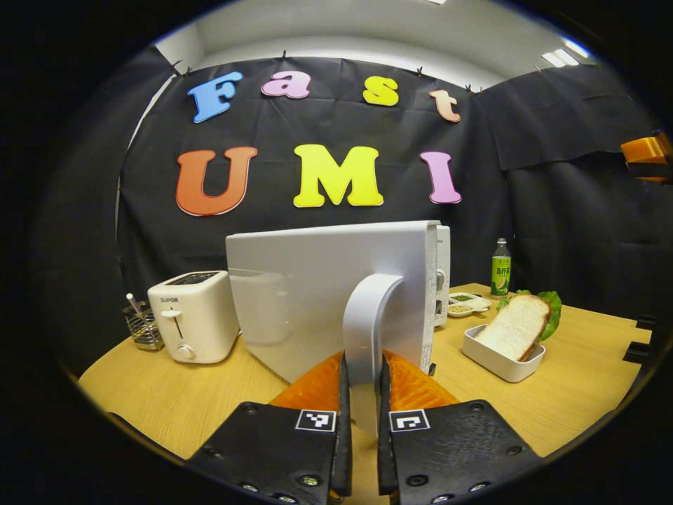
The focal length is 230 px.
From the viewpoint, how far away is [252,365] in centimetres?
33.5

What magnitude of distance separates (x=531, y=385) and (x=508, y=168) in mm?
1235

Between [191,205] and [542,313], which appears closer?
[542,313]

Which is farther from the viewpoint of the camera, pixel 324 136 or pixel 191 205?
pixel 324 136

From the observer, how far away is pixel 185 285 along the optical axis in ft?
1.111

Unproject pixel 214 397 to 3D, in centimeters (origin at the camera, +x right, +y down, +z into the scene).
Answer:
(-19.5, 23.9, 23.1)

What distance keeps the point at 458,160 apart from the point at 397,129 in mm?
356

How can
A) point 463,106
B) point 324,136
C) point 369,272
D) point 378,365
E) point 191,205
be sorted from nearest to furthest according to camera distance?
1. point 378,365
2. point 369,272
3. point 191,205
4. point 324,136
5. point 463,106

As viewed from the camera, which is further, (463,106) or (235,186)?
(463,106)

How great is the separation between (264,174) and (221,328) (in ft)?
2.094

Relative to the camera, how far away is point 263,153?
0.767 m

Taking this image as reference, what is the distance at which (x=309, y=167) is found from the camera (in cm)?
81.0

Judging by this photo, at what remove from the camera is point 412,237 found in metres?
0.119

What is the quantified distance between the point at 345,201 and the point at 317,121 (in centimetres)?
43.4

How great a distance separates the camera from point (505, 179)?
95.2 cm

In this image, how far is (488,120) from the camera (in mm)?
930

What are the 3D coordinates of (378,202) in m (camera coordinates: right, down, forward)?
(0.162, -0.228, 0.862)

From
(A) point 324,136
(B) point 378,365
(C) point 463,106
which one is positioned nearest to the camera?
(B) point 378,365

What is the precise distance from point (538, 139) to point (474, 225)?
2.220ft

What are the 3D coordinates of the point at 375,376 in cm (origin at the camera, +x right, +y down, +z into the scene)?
(1.9, 7.7, 10.5)

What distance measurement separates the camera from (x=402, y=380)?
9.2 cm

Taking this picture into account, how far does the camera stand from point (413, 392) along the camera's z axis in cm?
8.0

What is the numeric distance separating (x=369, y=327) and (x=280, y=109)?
1037mm
